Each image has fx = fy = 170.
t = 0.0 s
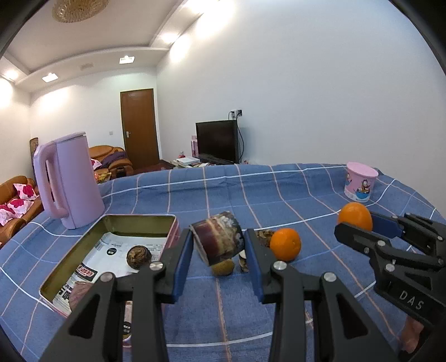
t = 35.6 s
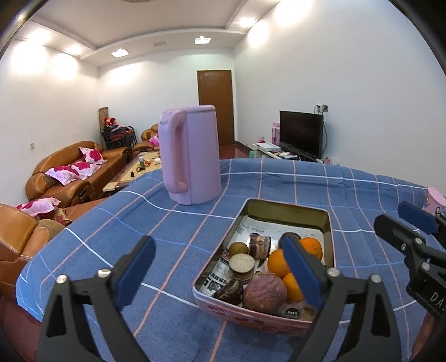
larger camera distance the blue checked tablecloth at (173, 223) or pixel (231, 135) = Pixel (231, 135)
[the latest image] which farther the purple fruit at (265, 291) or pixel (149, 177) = Pixel (149, 177)
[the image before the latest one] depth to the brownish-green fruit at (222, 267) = 190 millimetres
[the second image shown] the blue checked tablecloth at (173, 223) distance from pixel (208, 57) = 4545 millimetres
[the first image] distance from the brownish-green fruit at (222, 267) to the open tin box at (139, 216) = 159 millimetres
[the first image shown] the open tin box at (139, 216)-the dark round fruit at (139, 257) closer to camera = The dark round fruit
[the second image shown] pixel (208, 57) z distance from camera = 3325 millimetres
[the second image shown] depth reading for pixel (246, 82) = 3034 millimetres
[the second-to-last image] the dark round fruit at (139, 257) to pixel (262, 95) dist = 1562 millimetres
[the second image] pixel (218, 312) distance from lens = 142 millimetres
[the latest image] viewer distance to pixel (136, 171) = 1670 millimetres
